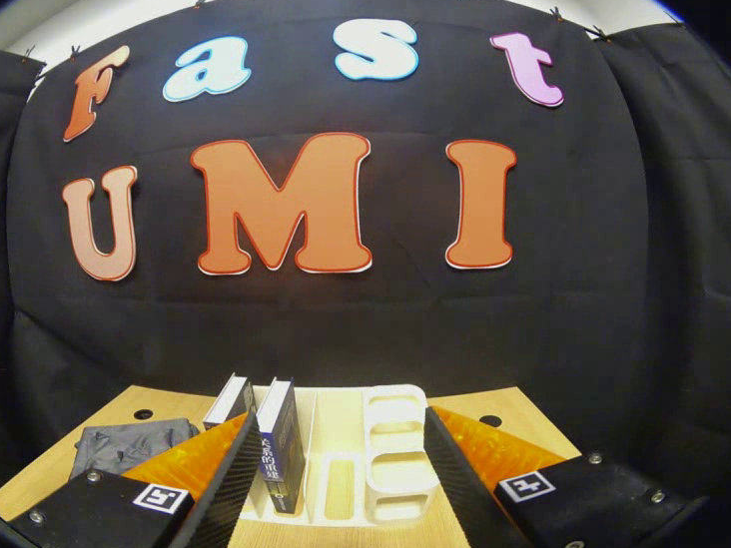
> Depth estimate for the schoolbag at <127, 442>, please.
Maybe 0.448 meters.
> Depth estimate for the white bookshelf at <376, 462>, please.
Maybe 0.375 meters.
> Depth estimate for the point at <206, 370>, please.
Maybe 0.707 meters.
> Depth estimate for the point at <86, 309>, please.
Maybe 0.628 meters.
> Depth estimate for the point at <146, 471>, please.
Maybe 0.071 meters.
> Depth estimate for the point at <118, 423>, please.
Maybe 0.531 meters.
